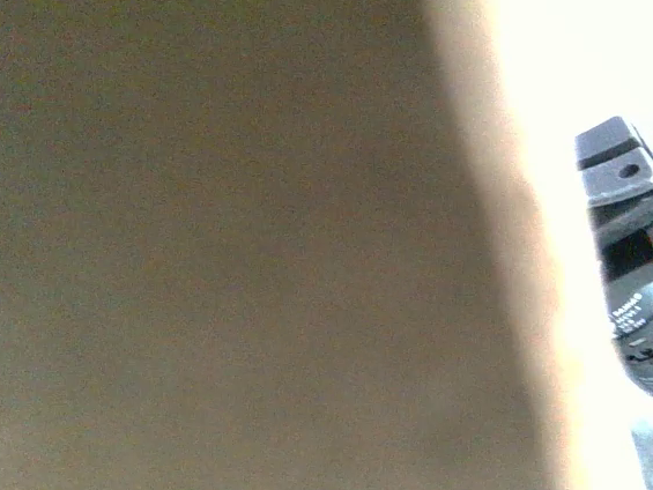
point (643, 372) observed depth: 0.23 metres
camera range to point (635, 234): 0.19 metres
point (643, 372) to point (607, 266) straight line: 0.08 metres
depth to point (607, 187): 0.18 metres
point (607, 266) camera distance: 0.20 metres
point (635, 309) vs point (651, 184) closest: point (651, 184)
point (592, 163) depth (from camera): 0.19 metres
